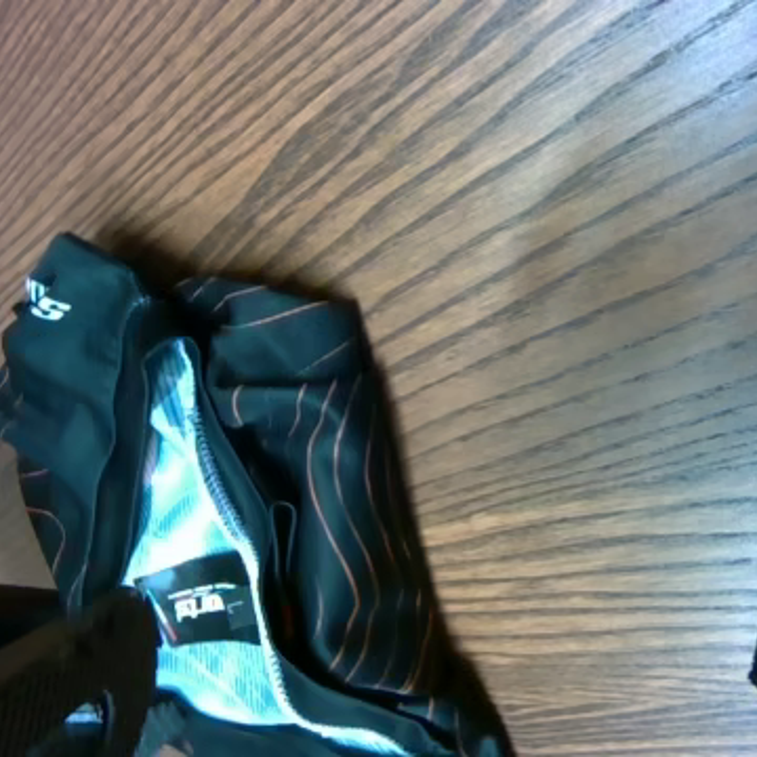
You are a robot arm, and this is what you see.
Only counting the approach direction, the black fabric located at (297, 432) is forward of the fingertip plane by 99 millimetres.
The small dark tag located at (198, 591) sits 160 millimetres from the gripper's fingertips.
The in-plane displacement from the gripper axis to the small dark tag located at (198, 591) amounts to 86 millimetres left and 88 millimetres down.
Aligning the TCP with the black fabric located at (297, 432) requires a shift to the left.
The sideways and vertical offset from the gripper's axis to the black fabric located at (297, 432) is 46 millimetres left and 25 millimetres down.
